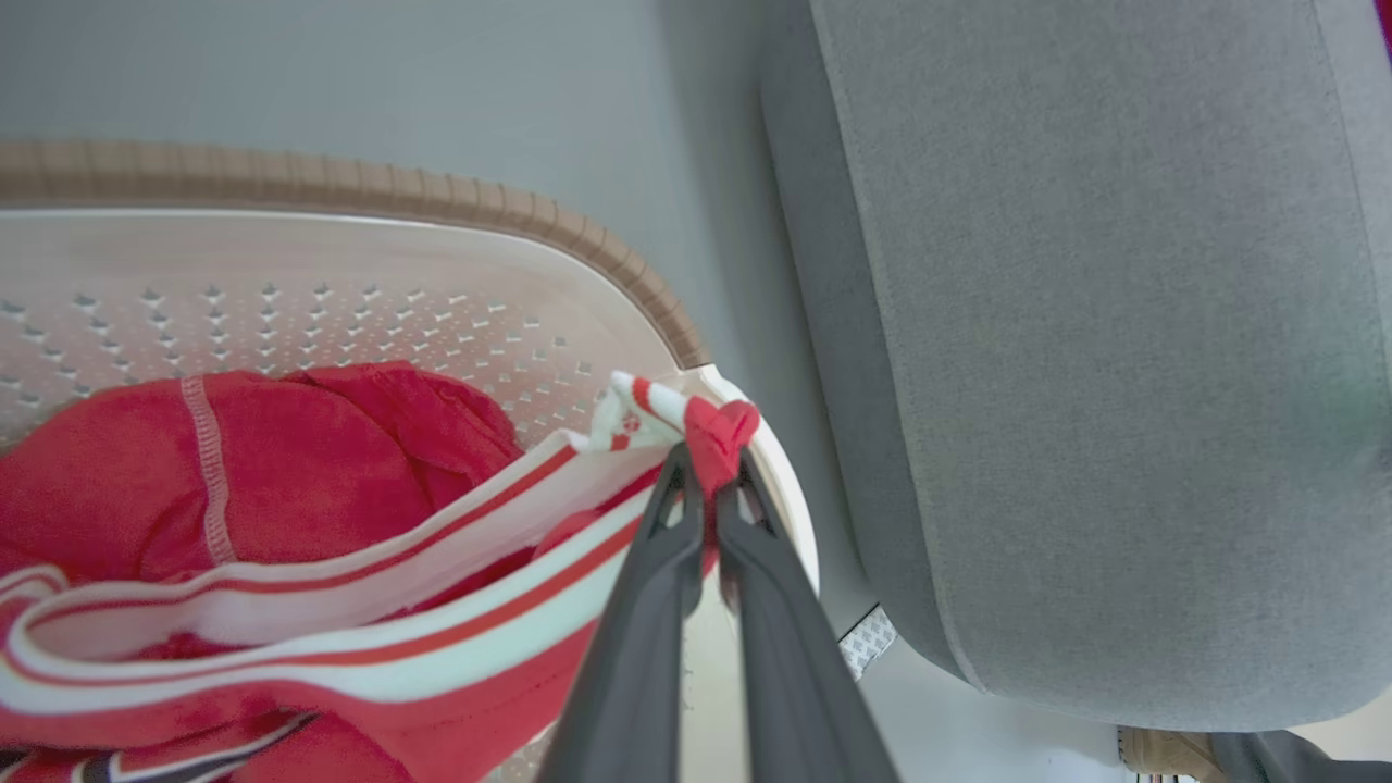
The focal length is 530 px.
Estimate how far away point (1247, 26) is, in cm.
21.5
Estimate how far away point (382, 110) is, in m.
0.273
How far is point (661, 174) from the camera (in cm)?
40.1
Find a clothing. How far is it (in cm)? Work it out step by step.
Position in the image: (326, 469)
Opposite edges: (240, 372), (268, 562)
Apparent size = √((268 - 240)² + (562 - 372)²) = 192 px
Physical size ≈ 6.9 cm
Distance from the camera = focal length · physical size / apparent size = 530 · 6.9 / 192 = 19.0 cm
